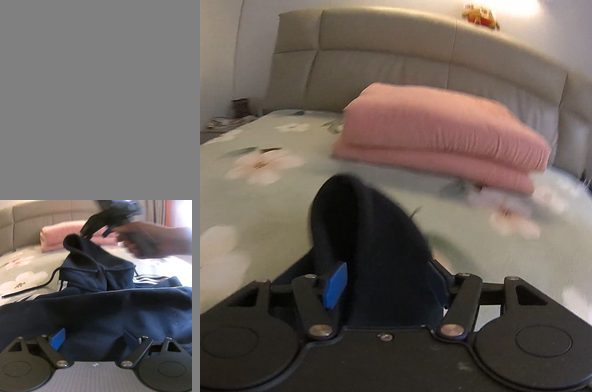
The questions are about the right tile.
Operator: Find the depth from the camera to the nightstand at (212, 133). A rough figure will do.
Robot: 98 cm
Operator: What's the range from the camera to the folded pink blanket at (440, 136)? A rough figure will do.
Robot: 54 cm
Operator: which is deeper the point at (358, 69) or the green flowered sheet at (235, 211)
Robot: the point at (358, 69)
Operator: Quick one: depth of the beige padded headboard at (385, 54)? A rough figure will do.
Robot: 89 cm
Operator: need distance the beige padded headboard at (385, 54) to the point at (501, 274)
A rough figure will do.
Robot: 100 cm
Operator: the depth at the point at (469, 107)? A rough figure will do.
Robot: 60 cm
